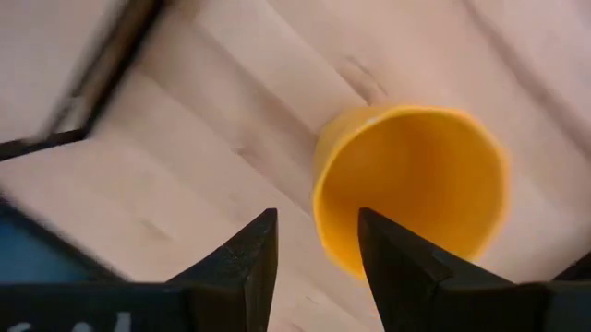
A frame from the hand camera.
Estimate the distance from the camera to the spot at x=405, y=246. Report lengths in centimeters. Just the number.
7.5
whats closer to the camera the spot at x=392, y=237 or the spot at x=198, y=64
spot at x=392, y=237
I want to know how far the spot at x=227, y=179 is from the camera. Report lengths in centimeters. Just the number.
22.0
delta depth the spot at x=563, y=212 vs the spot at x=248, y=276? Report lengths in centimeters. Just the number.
16.3
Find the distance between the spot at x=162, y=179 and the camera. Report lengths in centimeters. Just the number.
22.1
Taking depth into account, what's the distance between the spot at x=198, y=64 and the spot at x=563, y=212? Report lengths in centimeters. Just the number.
28.7
